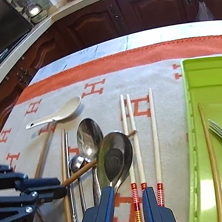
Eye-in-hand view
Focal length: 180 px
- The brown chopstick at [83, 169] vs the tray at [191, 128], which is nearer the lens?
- It looks like the tray is nearer.
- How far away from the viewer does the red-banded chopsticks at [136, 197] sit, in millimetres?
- It's 174 millimetres away.
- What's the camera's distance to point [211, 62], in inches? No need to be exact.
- About 8 inches.
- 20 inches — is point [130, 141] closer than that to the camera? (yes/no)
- yes
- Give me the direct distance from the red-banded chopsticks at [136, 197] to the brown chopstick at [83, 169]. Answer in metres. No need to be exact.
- It's about 0.08 metres.
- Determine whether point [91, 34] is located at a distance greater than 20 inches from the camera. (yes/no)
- yes
